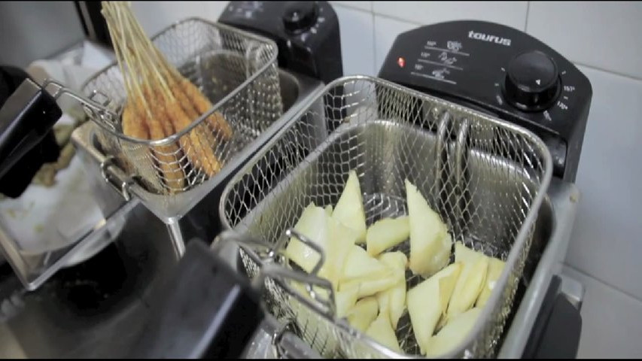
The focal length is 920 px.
1. How long is the control panel @ (499, 80) in actual size, in cm?
The overall length of the control panel @ (499, 80) works out to 16.8 centimeters.
2. So how far away from us is the control panel @ (499, 80) in this picture, in cm?
As far as I can tell, the control panel @ (499, 80) is 74.6 centimeters from the camera.
